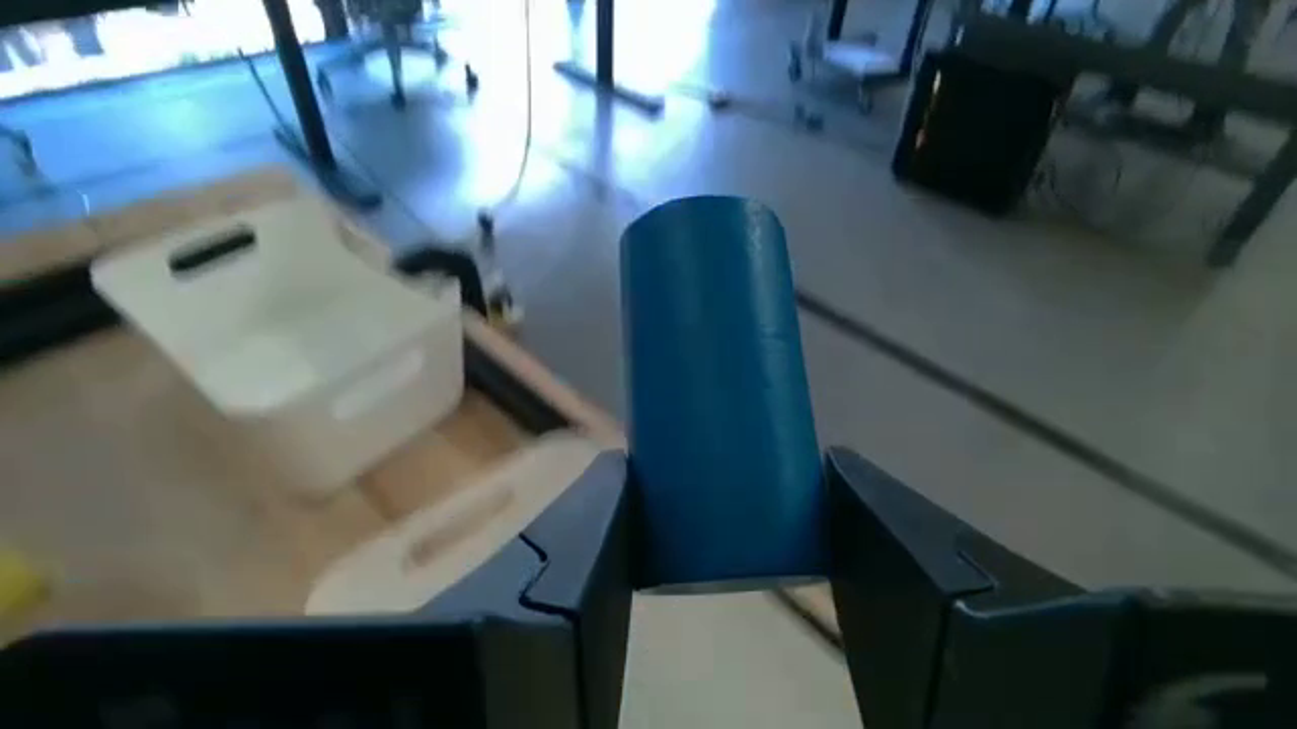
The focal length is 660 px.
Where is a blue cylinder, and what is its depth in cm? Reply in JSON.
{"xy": [726, 476], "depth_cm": 9.1}
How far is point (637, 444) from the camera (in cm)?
10.1
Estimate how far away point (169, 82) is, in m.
2.99
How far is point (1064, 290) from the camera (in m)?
2.12
